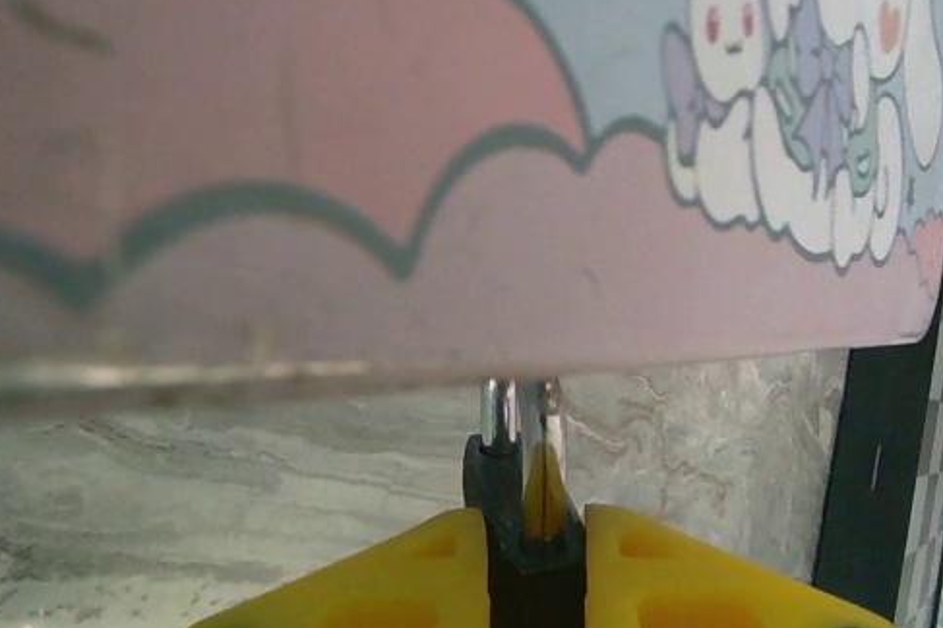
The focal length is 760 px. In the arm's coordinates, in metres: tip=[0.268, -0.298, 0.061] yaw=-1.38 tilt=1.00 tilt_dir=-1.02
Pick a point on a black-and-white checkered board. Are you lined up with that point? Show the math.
Black-and-white checkered board: at (932, 466)
Spot straight below the gripper: (294, 470)
Gap right in the picture ≈ 0.374 m
Gap up in the picture ≈ -0.119 m
Picture right, in the arm's axes = (cos(yaw), sin(yaw)) = (cos(-1.38), sin(-1.38)) = (0.190, -0.982)
Picture up, in the arm's axes = (-sin(yaw), cos(yaw)) = (0.982, 0.190)
Move = gap right × picture right + gap up × picture up = 0.374 × (0.190, -0.982) + (-0.119) × (0.982, 0.190) = (-0.046, -0.390) m
New position = tip + move = (0.268, -0.298) + (-0.046, -0.390) = (0.222, -0.688) m
Length of the move = √((-0.046)² + (-0.390)²) = 0.393 m
Lined up (within 0.02 m)? 0.393 ≥ 0.02, so no
